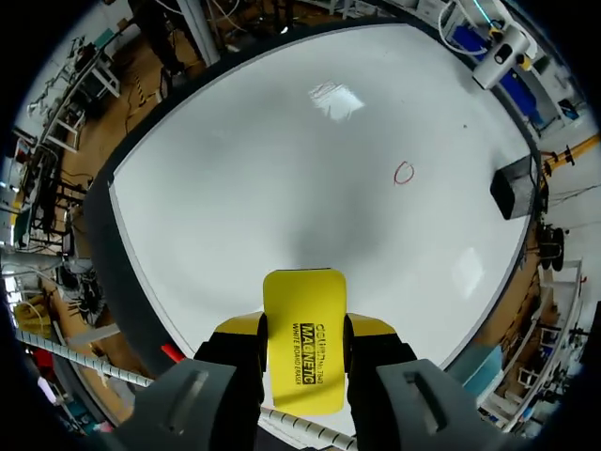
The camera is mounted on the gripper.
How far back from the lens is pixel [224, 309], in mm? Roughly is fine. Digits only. 196
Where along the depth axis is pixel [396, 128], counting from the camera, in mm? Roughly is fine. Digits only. 226
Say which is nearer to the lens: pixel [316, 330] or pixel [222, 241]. pixel [316, 330]
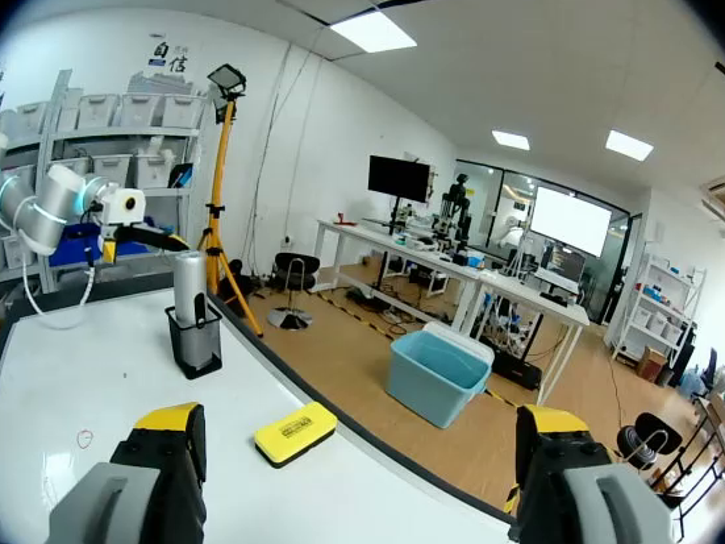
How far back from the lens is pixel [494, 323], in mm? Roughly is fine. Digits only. 2445
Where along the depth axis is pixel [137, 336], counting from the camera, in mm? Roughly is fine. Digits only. 404
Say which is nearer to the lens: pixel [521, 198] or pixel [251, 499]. pixel [251, 499]
